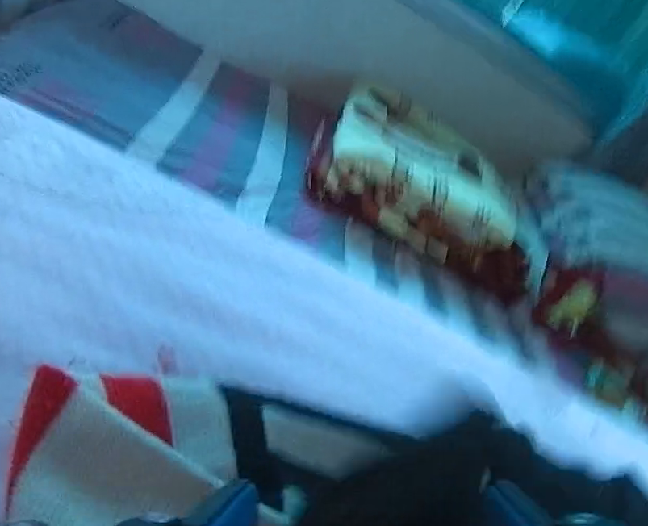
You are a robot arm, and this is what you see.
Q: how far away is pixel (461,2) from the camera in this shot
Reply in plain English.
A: The range from the camera to pixel (461,2) is 164cm.
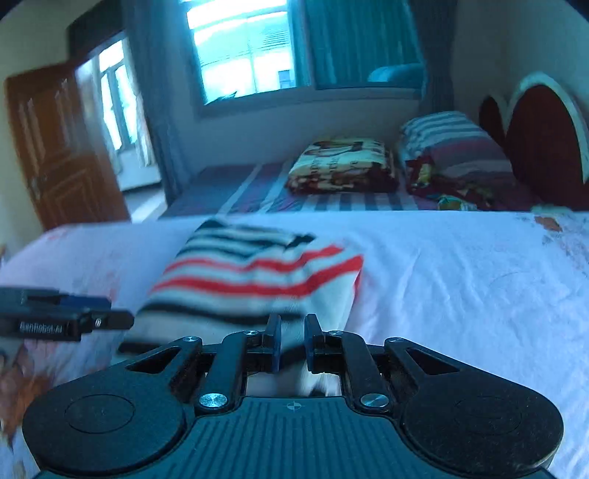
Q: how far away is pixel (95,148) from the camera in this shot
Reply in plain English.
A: The range from the camera to pixel (95,148) is 191cm.
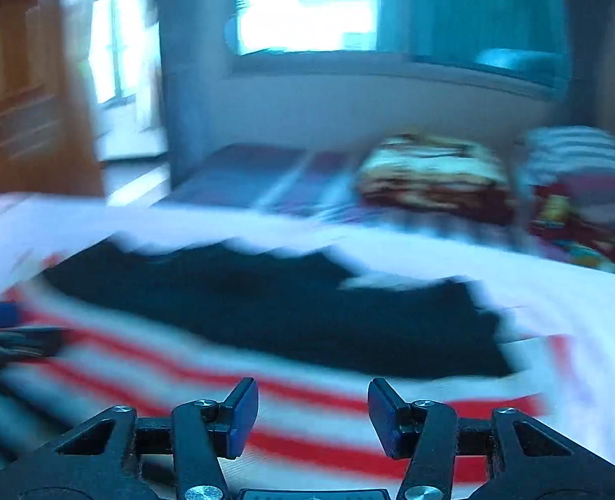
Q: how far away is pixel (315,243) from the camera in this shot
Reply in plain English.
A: The range from the camera to pixel (315,243) is 34cm.
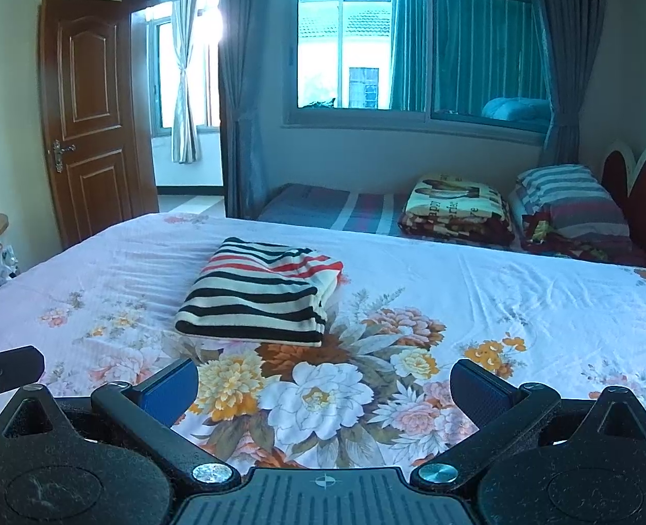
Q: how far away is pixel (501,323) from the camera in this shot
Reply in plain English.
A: The range from the camera to pixel (501,323) is 56cm.
